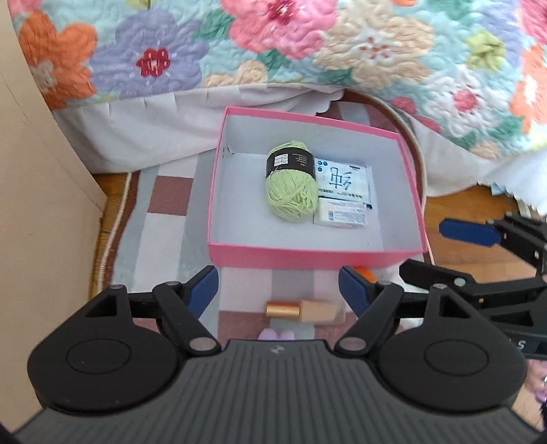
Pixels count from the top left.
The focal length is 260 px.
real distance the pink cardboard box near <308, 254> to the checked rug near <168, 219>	22 cm
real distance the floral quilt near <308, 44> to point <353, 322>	40 cm
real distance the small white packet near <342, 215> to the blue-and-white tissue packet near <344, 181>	7 cm
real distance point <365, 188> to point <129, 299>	42 cm
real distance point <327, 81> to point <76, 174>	39 cm
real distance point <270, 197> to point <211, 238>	11 cm
